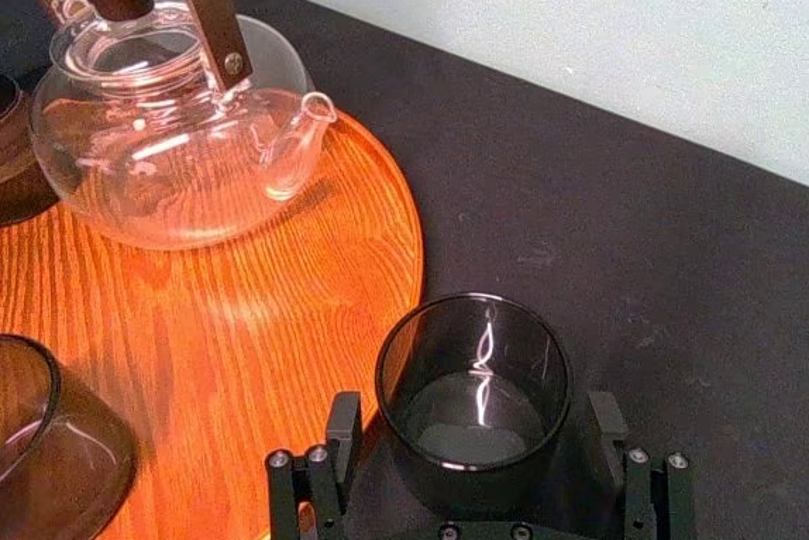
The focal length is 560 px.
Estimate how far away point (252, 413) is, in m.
0.234
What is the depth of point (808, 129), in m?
0.306
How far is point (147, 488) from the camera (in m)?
0.214
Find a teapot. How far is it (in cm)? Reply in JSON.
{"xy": [179, 121], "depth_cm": 24.9}
